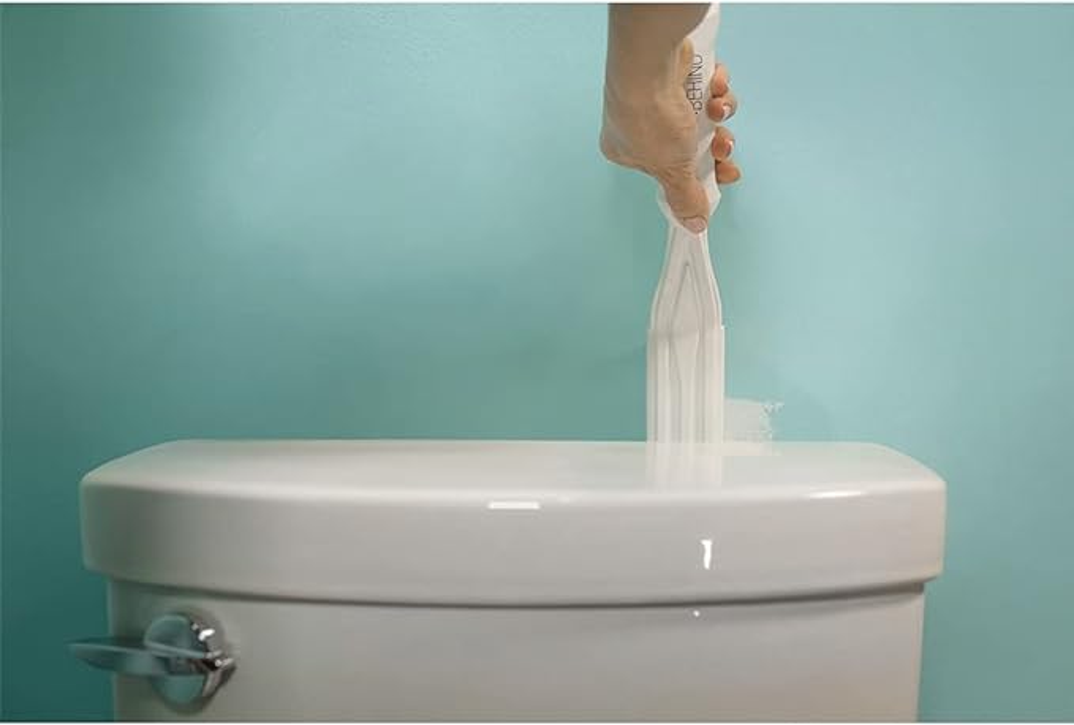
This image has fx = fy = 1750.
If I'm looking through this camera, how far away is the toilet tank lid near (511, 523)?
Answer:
About 3.0 feet
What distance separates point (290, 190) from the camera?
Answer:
About 4.1 feet
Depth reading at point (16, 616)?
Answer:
About 4.1 feet
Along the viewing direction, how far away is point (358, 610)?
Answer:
About 3.0 feet
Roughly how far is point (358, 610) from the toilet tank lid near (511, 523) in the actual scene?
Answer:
About 0.3 feet
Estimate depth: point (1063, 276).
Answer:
About 4.0 feet
